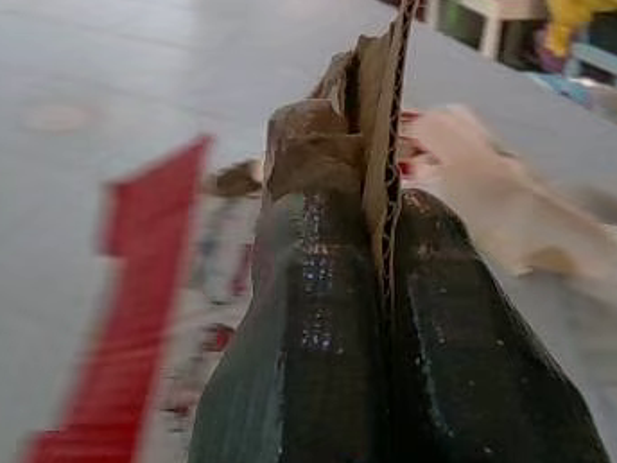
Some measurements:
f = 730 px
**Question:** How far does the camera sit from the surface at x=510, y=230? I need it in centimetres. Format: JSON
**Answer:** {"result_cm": 34.6}

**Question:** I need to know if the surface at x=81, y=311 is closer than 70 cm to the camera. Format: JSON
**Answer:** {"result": true}

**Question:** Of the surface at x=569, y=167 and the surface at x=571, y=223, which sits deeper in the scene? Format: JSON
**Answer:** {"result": "surface at x=569, y=167"}

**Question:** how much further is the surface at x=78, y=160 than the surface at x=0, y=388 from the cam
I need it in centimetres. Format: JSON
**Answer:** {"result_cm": 15.6}

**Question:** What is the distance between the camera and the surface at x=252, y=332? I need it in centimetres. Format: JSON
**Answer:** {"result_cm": 6.8}

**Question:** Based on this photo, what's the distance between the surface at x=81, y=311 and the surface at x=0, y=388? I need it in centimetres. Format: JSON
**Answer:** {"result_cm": 4.7}

